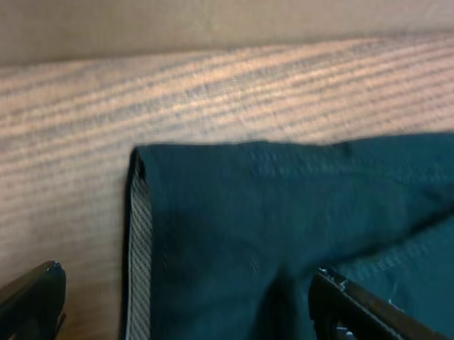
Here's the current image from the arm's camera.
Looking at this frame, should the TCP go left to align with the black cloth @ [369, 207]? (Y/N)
N.
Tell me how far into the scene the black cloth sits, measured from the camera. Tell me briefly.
That's 14.6 centimeters.
